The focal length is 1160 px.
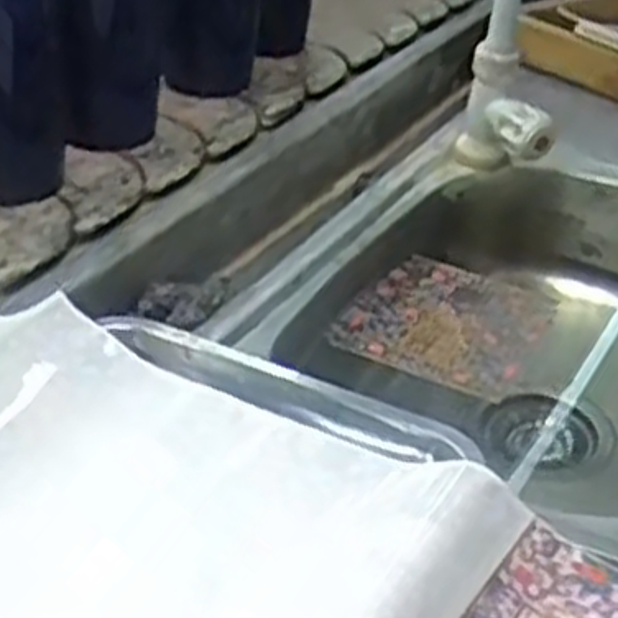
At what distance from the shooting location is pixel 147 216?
0.79m

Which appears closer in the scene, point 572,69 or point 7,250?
point 7,250

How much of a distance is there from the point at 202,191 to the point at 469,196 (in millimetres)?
245

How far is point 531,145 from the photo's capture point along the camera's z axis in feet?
3.03

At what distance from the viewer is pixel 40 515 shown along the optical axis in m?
0.55

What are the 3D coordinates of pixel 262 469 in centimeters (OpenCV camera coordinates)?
(-2.3, 8.1, 58.5)

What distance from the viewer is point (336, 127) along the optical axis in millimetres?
923

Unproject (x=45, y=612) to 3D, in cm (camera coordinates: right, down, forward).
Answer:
(-11.2, 13.0, 50.1)

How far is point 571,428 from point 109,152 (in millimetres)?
389

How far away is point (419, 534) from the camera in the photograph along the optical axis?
0.52 m

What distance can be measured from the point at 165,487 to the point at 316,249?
28.6cm

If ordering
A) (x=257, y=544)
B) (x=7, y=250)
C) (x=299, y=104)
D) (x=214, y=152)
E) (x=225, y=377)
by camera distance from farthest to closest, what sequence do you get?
(x=299, y=104), (x=214, y=152), (x=7, y=250), (x=225, y=377), (x=257, y=544)

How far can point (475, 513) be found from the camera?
538 mm

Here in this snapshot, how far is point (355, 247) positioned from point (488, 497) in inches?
12.61

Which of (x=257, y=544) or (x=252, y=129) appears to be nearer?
(x=257, y=544)

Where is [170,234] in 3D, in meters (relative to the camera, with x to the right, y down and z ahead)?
(-0.090, -0.048, 0.768)

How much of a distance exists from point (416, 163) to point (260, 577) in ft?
1.67

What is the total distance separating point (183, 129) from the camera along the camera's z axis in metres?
0.93

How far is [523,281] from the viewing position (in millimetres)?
883

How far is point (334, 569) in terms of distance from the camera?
506 millimetres

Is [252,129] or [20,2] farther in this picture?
[252,129]

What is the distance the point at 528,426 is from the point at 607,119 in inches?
16.32

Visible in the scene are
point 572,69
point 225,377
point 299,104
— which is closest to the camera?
point 225,377
